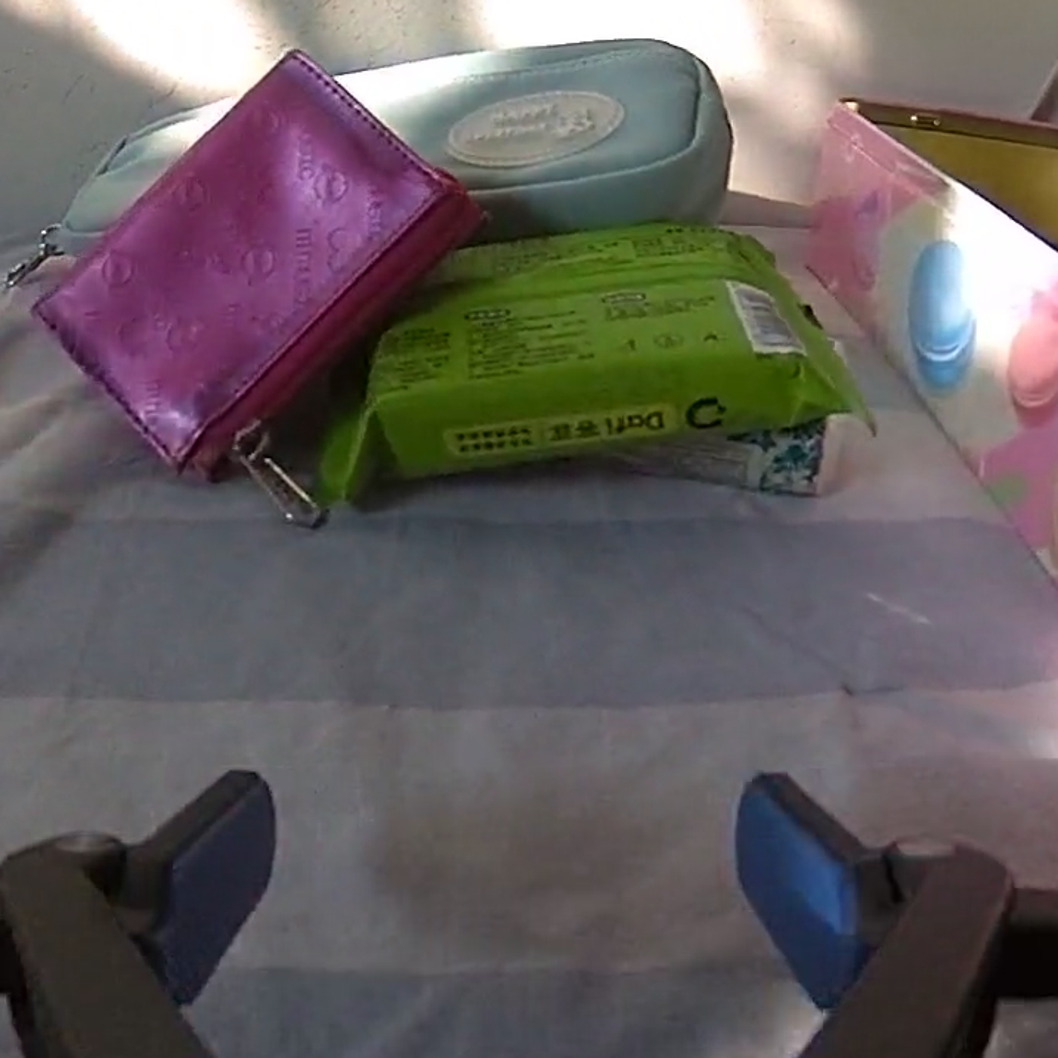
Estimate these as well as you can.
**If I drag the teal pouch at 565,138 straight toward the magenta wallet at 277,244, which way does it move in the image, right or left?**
Left

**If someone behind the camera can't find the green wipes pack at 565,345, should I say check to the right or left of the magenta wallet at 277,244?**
Right

